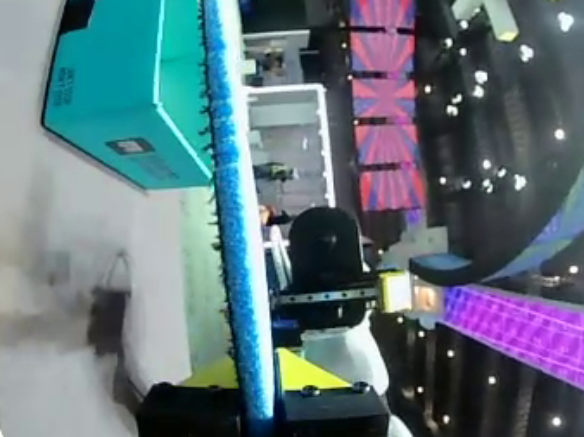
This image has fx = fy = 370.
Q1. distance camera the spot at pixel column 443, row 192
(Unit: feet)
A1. about 21.4 ft

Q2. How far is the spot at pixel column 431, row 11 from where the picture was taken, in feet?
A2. about 19.0 ft

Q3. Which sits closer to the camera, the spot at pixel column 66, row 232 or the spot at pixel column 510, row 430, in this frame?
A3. the spot at pixel column 66, row 232

